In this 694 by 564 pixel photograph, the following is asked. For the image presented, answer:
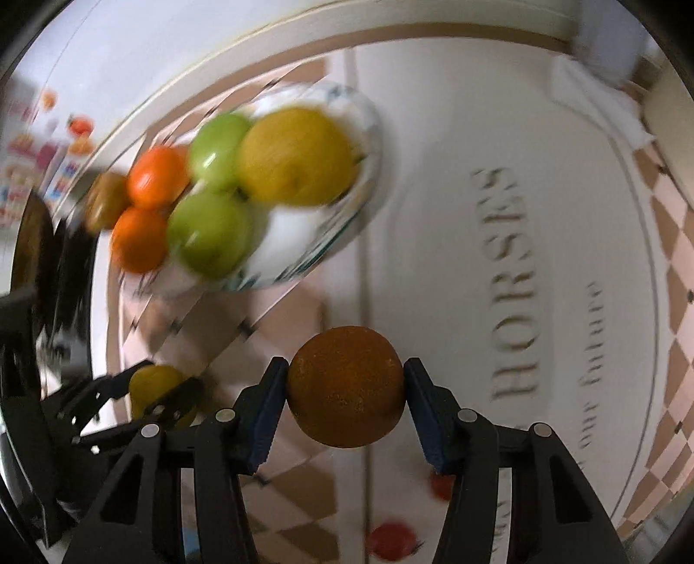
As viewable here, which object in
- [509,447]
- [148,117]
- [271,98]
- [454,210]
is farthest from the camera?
[148,117]

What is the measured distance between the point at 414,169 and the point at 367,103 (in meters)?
0.074

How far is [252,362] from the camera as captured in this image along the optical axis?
0.561 ft

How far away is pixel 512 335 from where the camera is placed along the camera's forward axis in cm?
12.7

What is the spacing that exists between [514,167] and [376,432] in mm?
171

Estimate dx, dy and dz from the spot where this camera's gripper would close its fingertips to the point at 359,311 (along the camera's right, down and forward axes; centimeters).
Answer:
(0.7, -2.7, 2.5)

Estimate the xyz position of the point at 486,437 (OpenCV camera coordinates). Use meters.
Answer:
(0.040, 0.040, 0.060)

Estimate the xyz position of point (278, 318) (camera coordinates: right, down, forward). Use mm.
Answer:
(-43, 16, 169)

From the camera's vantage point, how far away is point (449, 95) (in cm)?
15.0

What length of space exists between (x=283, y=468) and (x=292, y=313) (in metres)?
0.112

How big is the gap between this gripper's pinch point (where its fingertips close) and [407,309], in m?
0.047

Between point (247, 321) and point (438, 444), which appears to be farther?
point (247, 321)

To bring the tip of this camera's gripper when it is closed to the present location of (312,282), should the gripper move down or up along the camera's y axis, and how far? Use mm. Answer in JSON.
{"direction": "up", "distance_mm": 44}

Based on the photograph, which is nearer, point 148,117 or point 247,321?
point 247,321

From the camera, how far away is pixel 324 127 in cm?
10.9

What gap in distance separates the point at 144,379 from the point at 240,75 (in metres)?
0.331

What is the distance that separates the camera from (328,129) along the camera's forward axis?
0.110 metres

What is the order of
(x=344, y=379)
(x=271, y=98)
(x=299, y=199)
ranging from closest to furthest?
(x=344, y=379) → (x=299, y=199) → (x=271, y=98)

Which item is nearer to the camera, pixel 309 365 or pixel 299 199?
pixel 309 365

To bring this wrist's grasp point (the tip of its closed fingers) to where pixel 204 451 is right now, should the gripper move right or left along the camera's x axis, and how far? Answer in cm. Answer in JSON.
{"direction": "left", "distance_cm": 3.8}

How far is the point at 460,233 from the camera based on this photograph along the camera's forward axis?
14.2 cm

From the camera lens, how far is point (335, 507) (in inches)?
5.65

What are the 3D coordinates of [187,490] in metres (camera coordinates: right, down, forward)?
(-0.163, 0.201, 0.184)

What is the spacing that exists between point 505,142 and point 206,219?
0.640 feet

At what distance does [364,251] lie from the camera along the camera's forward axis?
0.514ft

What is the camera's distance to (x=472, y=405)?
0.425 ft

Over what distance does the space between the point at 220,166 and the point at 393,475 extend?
0.221 metres
